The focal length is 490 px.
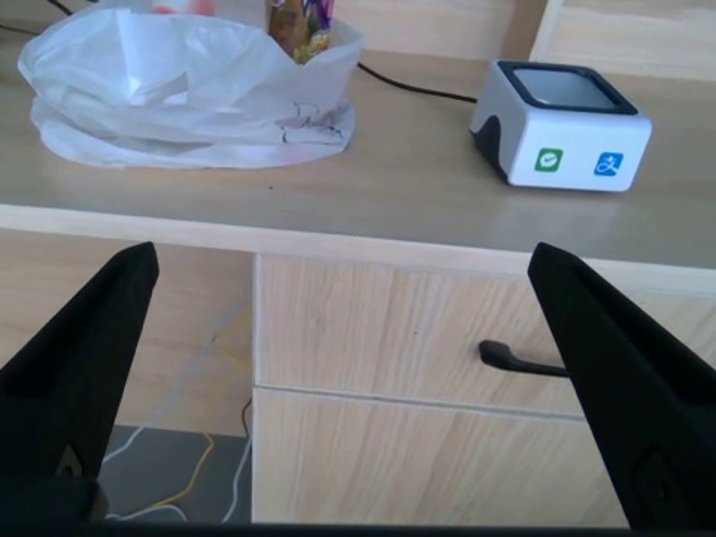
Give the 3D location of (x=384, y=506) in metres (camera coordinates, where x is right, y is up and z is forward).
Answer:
(0.027, -0.243, 0.494)

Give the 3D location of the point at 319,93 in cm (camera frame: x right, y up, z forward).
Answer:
(-2.9, 13.5, 38.0)

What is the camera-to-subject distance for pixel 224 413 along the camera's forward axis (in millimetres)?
1150

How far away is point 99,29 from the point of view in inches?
9.50

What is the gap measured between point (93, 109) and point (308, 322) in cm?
19.0

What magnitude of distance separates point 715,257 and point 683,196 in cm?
9.9

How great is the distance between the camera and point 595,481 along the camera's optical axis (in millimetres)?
464

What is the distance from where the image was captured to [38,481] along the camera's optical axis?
0.201 feet

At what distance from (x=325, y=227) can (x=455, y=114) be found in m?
0.276

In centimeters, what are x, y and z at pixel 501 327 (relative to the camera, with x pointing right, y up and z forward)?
(10.0, -4.2, 34.8)

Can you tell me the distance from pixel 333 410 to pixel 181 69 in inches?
11.04

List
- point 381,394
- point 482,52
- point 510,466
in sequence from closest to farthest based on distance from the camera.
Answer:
point 381,394, point 510,466, point 482,52

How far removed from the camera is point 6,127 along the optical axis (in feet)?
1.232

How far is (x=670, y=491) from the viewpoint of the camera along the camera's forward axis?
0.082 m

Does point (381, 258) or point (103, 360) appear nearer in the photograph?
point (103, 360)

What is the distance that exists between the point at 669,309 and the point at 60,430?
0.368m

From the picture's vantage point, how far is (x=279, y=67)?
30.1 cm

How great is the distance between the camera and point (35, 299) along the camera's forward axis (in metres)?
0.954

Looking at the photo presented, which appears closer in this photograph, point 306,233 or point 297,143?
point 306,233

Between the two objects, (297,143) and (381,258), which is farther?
(297,143)

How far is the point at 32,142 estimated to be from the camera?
357mm

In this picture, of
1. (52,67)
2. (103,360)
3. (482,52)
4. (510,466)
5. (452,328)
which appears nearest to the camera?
(103,360)

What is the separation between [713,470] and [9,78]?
61.2 cm
